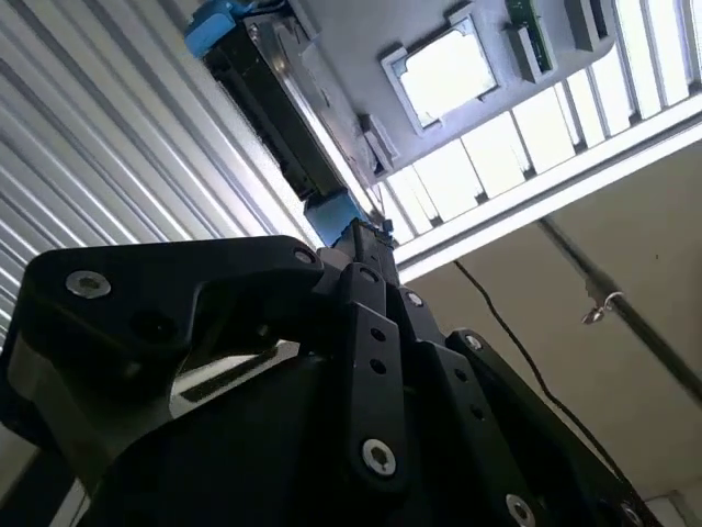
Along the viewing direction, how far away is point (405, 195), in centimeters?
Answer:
approximately 33.7 cm
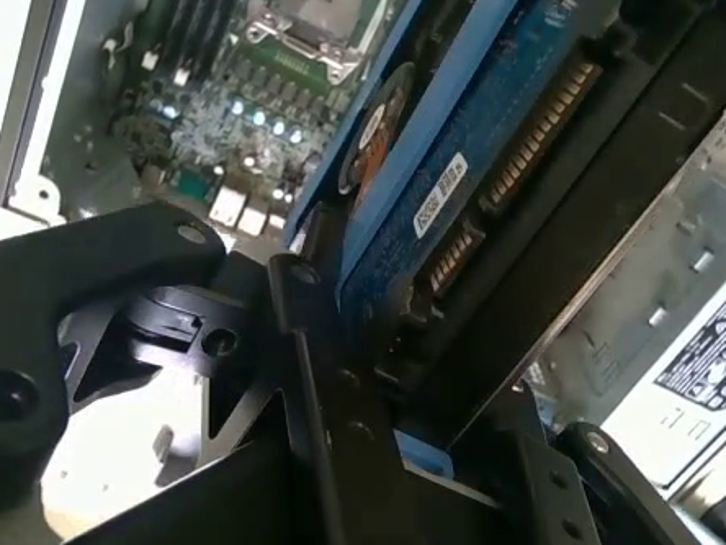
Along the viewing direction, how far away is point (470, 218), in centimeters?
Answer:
approximately 10.1 cm
